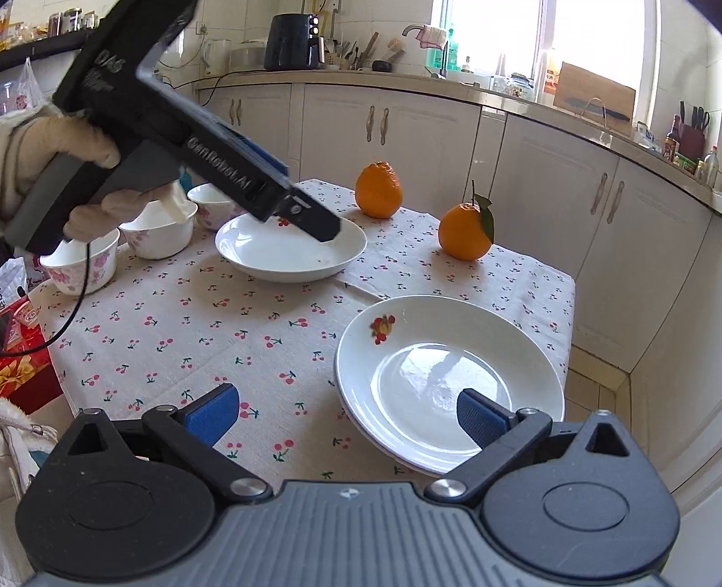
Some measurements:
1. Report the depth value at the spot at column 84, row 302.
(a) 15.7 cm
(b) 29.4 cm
b
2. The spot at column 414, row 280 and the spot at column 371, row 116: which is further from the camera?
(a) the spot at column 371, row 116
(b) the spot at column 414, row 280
a
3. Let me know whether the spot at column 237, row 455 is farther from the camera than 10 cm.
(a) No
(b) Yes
b
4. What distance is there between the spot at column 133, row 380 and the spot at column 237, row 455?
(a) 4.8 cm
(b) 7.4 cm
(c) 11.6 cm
c
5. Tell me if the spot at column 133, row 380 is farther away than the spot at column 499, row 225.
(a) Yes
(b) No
b
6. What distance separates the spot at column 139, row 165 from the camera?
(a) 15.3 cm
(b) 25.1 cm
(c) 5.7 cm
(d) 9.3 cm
a
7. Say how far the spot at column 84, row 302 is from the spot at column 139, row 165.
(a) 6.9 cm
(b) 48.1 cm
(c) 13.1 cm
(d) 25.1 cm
d
